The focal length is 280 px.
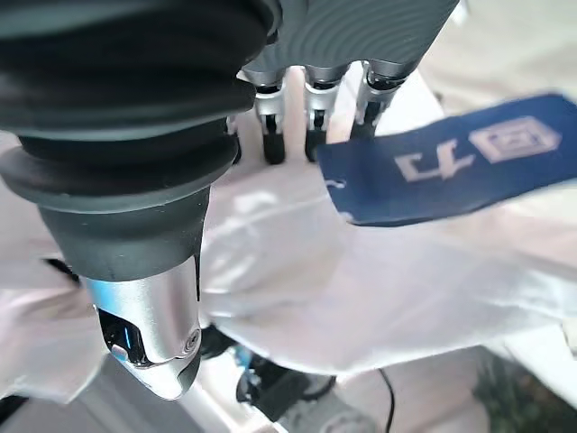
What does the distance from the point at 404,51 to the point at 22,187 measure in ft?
0.35

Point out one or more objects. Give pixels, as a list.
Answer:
- blue tag (432, 171)

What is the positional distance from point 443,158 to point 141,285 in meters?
0.13

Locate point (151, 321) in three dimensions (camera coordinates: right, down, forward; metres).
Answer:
(-0.035, 0.026, 0.080)

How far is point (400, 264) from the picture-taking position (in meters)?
0.19

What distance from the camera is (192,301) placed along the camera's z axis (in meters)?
0.09

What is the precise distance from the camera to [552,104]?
4.78 inches

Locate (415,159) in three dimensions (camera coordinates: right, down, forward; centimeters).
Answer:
(6.2, -3.1, 12.6)

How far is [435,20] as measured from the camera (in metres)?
0.08

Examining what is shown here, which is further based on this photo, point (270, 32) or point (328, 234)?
point (328, 234)

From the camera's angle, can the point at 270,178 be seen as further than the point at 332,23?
Yes

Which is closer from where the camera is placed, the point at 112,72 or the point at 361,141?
the point at 112,72

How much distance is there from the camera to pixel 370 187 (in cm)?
12.8

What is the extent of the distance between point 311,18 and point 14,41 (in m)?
0.06

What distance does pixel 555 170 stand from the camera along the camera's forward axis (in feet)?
0.38

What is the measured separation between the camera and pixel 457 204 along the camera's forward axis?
0.12 m

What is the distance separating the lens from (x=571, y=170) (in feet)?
0.39
